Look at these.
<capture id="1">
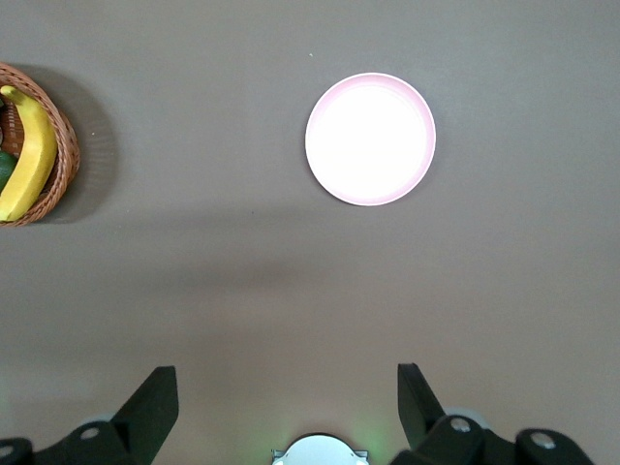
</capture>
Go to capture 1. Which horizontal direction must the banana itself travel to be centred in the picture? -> right
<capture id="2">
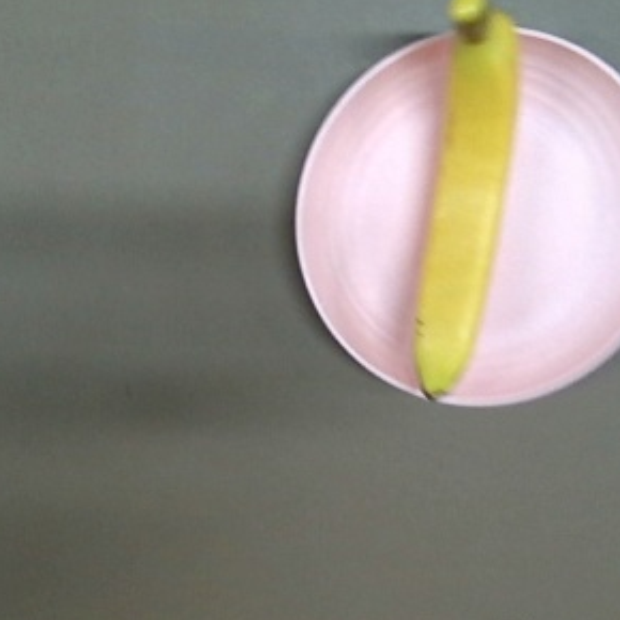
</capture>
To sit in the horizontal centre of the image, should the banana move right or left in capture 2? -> left
